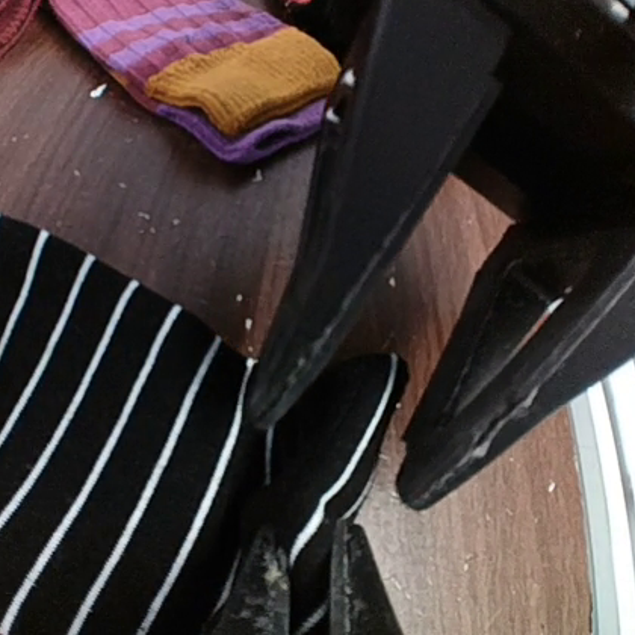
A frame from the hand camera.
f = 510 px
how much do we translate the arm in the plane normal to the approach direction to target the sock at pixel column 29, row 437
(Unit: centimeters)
5.7 to the left; 2.1 up
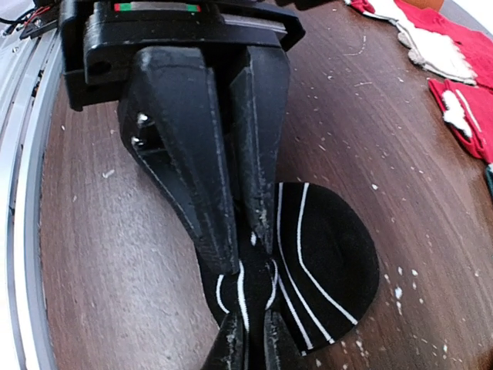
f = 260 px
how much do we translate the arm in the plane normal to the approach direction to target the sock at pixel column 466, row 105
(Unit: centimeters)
17.9 to the right; 8.2 up
